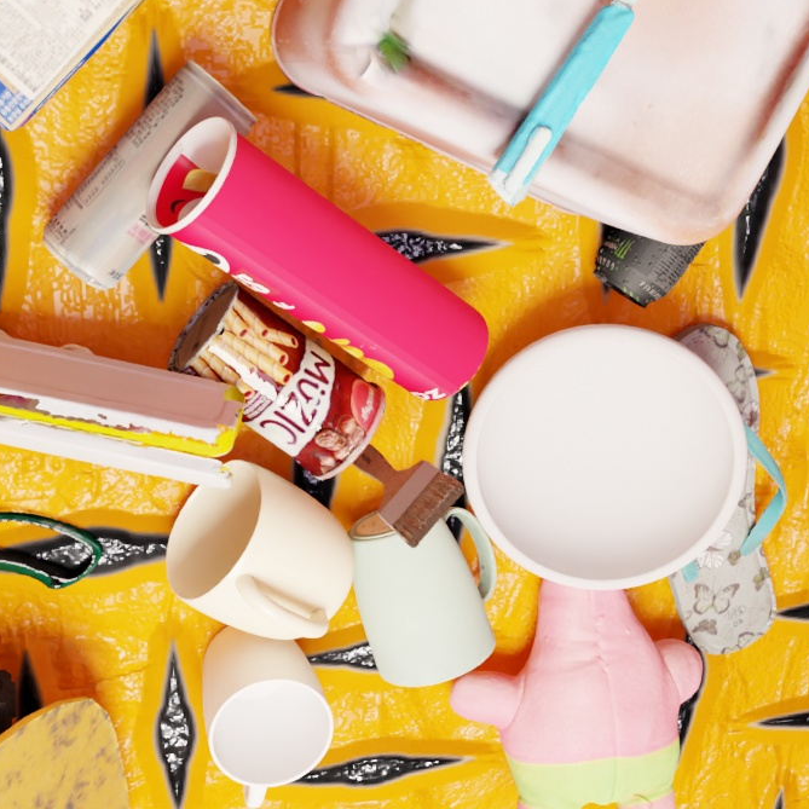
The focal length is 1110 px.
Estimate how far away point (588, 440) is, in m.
0.703
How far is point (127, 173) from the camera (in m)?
0.618
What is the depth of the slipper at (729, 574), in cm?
79.0
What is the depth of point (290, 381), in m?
0.653
